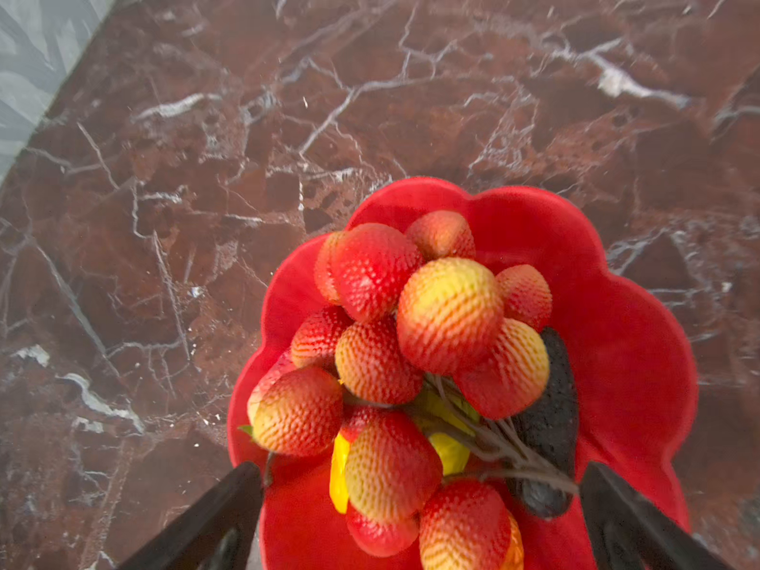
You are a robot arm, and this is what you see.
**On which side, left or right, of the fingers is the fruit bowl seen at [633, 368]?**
right

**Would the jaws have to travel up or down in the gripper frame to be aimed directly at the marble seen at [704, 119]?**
up

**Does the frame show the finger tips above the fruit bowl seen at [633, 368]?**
no

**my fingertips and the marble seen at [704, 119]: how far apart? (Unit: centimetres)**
around 30.2 centimeters

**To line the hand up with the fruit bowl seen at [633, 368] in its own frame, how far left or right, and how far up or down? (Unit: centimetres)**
right: 11.7 centimeters; down: 2.5 centimeters

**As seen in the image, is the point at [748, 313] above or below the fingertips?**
above

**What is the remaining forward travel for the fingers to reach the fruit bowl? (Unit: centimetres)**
around 7.5 centimeters

